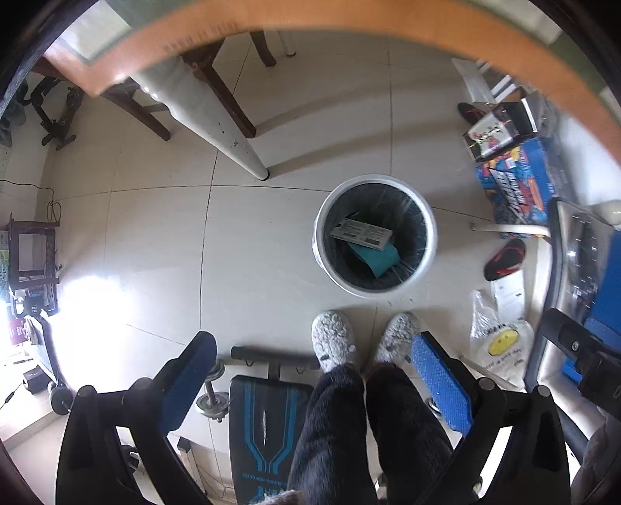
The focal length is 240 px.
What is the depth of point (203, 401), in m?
0.702
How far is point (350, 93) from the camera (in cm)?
68.8
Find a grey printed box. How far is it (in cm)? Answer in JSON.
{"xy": [361, 234], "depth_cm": 58.0}
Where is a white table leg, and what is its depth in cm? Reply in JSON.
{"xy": [217, 124], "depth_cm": 34.1}
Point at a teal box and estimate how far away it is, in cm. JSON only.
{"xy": [375, 256], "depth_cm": 55.4}
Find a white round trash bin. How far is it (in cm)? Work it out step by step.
Pixel: (430, 248)
Endpoints: (329, 193), (420, 280)
Apparent size = √((420 - 329)² + (280 - 193)²) = 126 px
True size ≈ 25.3 cm
Depth = focal length × true size / apparent size = 240 × 25.3 / 126 = 48.2 cm
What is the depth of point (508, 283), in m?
0.664
